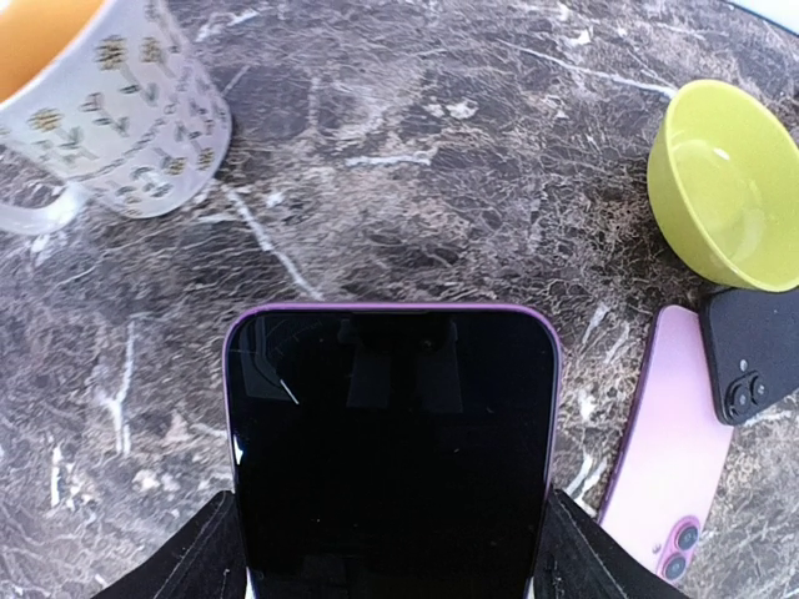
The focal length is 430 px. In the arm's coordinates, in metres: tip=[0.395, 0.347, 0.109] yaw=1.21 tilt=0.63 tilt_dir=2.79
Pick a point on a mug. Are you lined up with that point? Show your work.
Mug: at (122, 117)
Spot straight below the gripper: (389, 517)
Error right in the picture ≈ -0.096 m
Error up in the picture ≈ 0.124 m
Picture right, in the arm's axes = (cos(yaw), sin(yaw)) = (cos(1.21), sin(1.21)) = (0.353, 0.936)
Picture up, in the arm's axes = (-sin(yaw), cos(yaw)) = (-0.936, 0.353)
Move = error right × picture right + error up × picture up = -0.096 × (0.353, 0.936) + 0.124 × (-0.936, 0.353) = (-0.150, -0.046) m
New position = tip + move = (0.395, 0.347) + (-0.150, -0.046) = (0.245, 0.301) m
Length of the move = √((-0.150)² + (-0.046)²) = 0.157 m
Lined up (within 0.02 m)? 0.157 ≥ 0.02, so no
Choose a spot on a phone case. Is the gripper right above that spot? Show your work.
Phone case: at (750, 327)
Spot straight below the gripper: (389, 517)
Error right in the picture ≈ 0.198 m
Error up in the picture ≈ 0.050 m
Picture right, in the arm's axes = (cos(yaw), sin(yaw)) = (cos(1.21), sin(1.21)) = (0.353, 0.936)
Picture up, in the arm's axes = (-sin(yaw), cos(yaw)) = (-0.936, 0.353)
Move = error right × picture right + error up × picture up = 0.198 × (0.353, 0.936) + 0.050 × (-0.936, 0.353) = (0.023, 0.203) m
New position = tip + move = (0.395, 0.347) + (0.023, 0.203) = (0.418, 0.550) m
Length of the move = √(0.023² + 0.203²) = 0.204 m
Lined up (within 0.02 m)? 0.204 ≥ 0.02, so no
